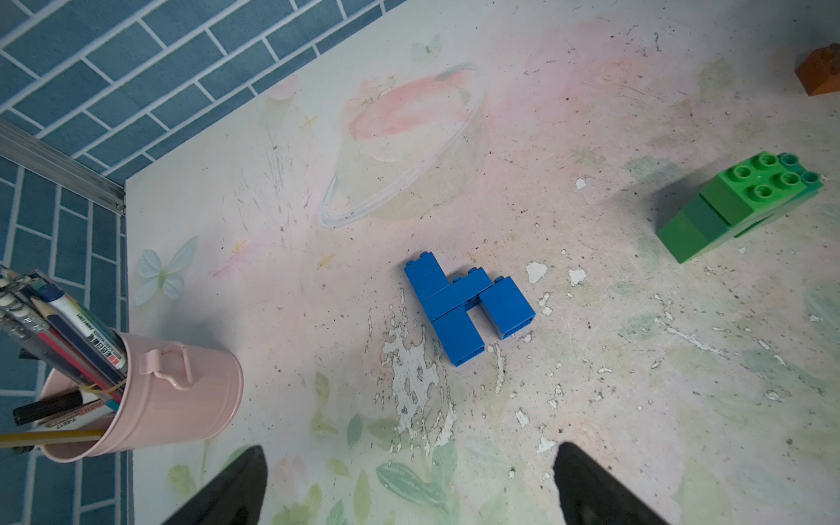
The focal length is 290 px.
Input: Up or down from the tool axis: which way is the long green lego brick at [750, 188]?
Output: For pointing at the long green lego brick at [750, 188], the required vertical shift in the gripper's own frame is up.
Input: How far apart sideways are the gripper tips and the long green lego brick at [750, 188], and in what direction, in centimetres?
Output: For the long green lego brick at [750, 188]: 21.8cm to the right.
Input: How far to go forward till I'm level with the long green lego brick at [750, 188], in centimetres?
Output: 13.1cm forward.
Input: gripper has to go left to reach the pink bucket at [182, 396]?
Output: yes
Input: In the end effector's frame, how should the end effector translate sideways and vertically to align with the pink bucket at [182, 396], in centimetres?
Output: The sideways and vertical offset from the gripper's axis to the pink bucket at [182, 396] is 20.1cm to the left and 11.4cm down.
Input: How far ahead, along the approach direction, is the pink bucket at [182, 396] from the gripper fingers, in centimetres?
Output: That'd be 12.7cm.
